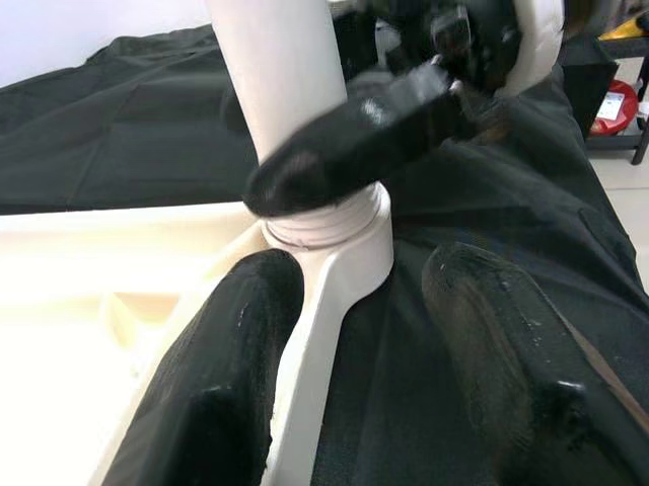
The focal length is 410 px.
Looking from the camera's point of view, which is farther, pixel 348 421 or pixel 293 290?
pixel 348 421

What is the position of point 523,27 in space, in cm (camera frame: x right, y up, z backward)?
(6.1, 6.6, -12.5)

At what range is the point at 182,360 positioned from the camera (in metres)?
0.061

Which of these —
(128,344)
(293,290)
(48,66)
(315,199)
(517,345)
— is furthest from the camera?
(48,66)

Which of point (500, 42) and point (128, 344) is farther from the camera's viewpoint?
point (128, 344)

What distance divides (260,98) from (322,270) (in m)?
0.074

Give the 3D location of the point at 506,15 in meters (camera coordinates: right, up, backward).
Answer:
(0.055, 0.069, -0.123)

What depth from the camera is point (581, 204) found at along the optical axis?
8.94 inches

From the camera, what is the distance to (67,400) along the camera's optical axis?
0.637 ft

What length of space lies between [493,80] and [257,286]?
0.105m

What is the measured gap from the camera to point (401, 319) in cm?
20.1

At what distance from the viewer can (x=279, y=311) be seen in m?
0.078

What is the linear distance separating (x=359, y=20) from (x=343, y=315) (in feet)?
0.414

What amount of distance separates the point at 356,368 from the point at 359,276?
0.137ft

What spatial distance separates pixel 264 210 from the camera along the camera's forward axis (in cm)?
14.2

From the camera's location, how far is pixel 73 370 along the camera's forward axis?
20.4 cm

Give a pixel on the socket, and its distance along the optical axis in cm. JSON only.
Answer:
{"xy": [365, 254], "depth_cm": 19.0}

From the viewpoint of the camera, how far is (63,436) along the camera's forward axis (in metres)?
0.182
